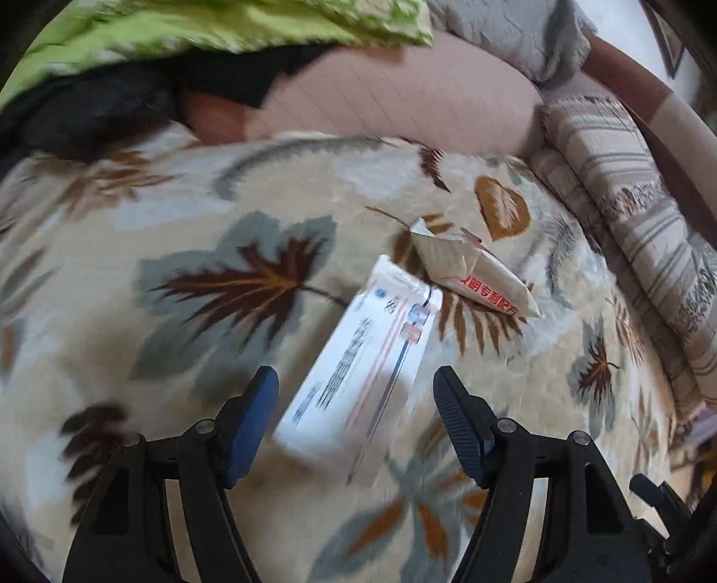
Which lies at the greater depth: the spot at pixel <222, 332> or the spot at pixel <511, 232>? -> spot at pixel <511, 232>
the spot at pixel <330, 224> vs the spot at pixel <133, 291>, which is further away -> spot at pixel <330, 224>
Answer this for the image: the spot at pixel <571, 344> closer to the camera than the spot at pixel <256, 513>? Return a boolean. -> False
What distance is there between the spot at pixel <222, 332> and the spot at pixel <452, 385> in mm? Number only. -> 126
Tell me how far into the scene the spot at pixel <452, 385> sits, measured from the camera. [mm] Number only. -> 94
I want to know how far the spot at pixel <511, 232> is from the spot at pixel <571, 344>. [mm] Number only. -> 150
